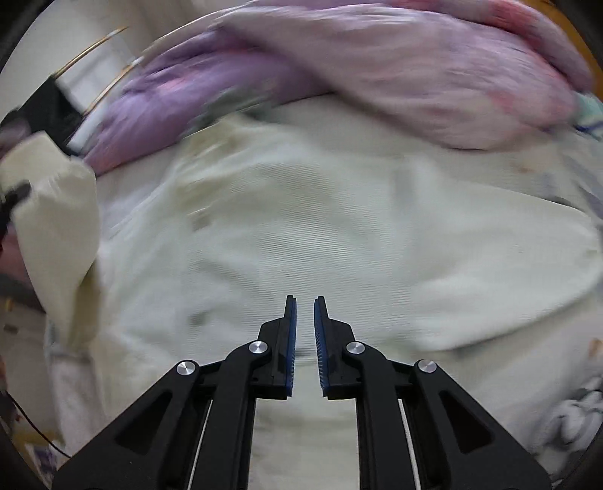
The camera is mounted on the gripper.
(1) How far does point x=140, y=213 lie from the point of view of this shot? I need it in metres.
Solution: approx. 0.37 m
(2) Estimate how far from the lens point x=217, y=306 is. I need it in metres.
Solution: approx. 0.26 m
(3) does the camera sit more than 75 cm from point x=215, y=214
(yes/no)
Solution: no
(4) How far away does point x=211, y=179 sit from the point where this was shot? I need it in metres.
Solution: approx. 0.32 m
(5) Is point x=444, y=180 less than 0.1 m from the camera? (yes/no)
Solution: no
